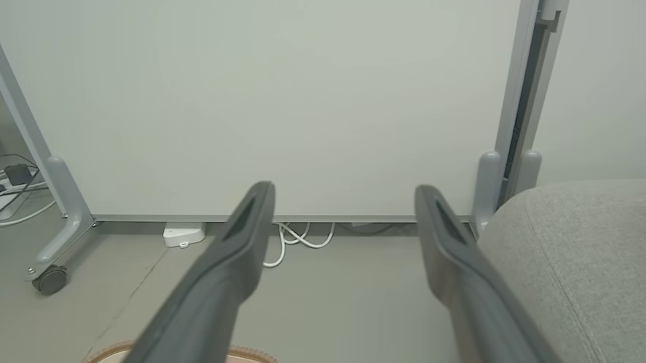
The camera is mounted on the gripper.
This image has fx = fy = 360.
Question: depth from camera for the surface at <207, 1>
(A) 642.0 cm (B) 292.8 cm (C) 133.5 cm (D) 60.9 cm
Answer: D

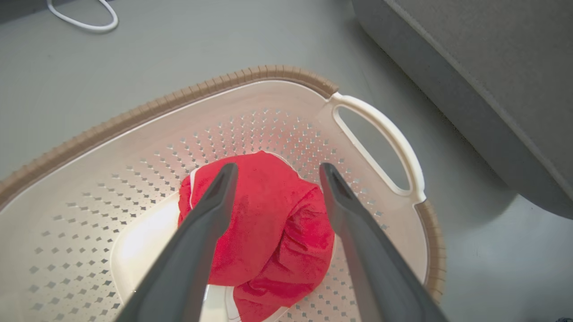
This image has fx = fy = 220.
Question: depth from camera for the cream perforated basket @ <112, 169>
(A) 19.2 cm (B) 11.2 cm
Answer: A

